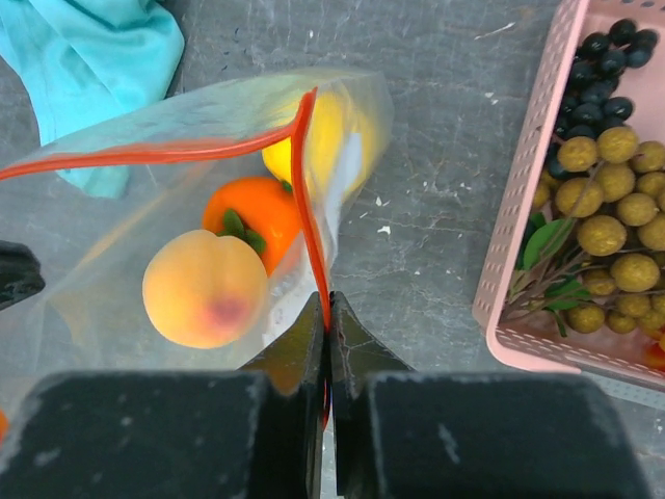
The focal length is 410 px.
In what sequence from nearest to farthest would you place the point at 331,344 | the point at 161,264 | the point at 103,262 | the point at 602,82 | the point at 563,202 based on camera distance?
the point at 331,344 → the point at 161,264 → the point at 563,202 → the point at 602,82 → the point at 103,262

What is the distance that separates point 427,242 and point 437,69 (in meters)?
0.15

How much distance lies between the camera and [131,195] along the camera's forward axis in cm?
37.3

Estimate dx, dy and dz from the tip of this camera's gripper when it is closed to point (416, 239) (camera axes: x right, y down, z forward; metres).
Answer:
(0.074, -0.026, 0.201)

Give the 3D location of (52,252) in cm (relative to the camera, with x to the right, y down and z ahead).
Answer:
(-26.7, 0.1, 38.3)

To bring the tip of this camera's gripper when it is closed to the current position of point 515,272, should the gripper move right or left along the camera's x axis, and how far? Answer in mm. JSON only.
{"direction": "right", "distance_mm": 133}

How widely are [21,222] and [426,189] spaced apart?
38.2 cm

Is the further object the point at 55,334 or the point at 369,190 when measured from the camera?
the point at 55,334

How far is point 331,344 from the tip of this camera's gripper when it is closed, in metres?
0.05

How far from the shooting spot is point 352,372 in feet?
0.25

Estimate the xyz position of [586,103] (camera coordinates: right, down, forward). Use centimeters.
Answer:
(18.2, -10.5, 28.7)

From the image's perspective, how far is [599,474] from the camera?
0.098ft

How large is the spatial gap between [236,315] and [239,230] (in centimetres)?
6.5

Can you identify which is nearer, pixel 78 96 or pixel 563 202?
pixel 563 202

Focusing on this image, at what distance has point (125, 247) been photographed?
0.37m

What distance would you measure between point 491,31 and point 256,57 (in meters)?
0.20

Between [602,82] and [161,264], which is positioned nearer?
[161,264]

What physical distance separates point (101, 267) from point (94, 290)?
2.3 cm

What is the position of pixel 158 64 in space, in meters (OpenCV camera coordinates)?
(-0.152, -0.162, 0.351)

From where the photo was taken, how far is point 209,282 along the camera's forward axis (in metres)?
0.25

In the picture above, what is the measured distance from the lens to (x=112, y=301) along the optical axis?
37.6 centimetres

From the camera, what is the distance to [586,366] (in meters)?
0.27

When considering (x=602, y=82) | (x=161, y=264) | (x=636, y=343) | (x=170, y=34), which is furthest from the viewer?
(x=170, y=34)

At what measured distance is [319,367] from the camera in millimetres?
81

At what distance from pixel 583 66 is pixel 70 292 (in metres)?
0.48

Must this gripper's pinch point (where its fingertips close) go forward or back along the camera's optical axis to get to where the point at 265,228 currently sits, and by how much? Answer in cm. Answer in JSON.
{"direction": "forward", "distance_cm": 13.8}

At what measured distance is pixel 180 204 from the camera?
14.44 inches
